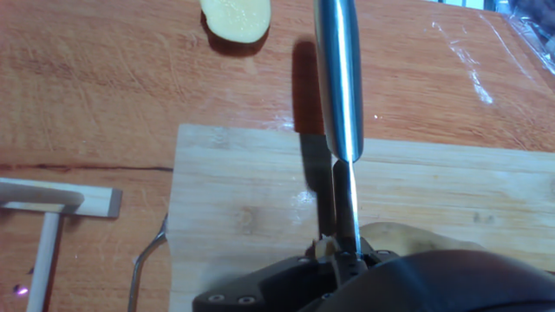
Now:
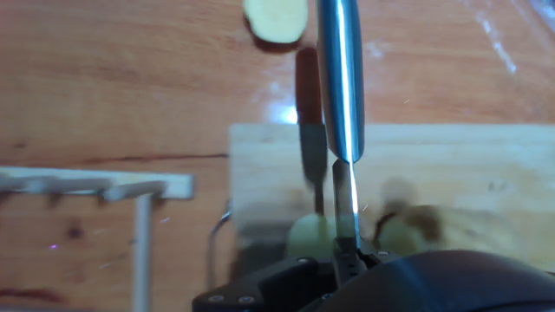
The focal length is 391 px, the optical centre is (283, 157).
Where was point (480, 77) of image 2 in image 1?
[457, 97]
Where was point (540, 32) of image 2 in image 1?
[518, 54]
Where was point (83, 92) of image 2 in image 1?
[2, 85]
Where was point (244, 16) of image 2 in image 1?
[201, 14]
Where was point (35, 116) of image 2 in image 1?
out of view
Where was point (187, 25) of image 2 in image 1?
[135, 21]
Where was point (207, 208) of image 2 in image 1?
[136, 231]
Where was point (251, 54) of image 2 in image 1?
[205, 55]
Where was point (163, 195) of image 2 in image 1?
[78, 211]
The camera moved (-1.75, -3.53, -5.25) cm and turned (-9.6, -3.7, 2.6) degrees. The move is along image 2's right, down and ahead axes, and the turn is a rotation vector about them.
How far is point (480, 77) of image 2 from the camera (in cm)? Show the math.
Match in image 1: (457, 97)
Lens distortion: small
Corrected for the turn = (457, 97) rotated by (9.6, 3.7, -2.6) degrees = (492, 15)
Shift in y = 15 − 77 = -62 px
Pixels from centre = 15 − 157 = -142 px
Depth = (focal length × move down − pixels from centre × move ahead) / shift = (391 × (-3.53) − (-142) × (-5.25)) / (-62) = (-1380.23 − 745.5) / (-62) = -2125.73 / (-62) = 34.3 cm
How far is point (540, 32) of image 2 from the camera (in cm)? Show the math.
Match in image 1: (518, 54)
Lens distortion: small
Corrected for the turn = (518, 54) rotated by (9.6, 3.7, -2.6) degrees = (564, -39)
Shift in y = -39 − 32 = -71 px
Pixels from centre = -39 − 157 = -196 px
Depth = (focal length × move down − pixels from centre × move ahead) / shift = (391 × (-3.53) − (-196) × (-5.25)) / (-71) = (-1380.23 − 1029) / (-71) = -2409.23 / (-71) = 33.9 cm
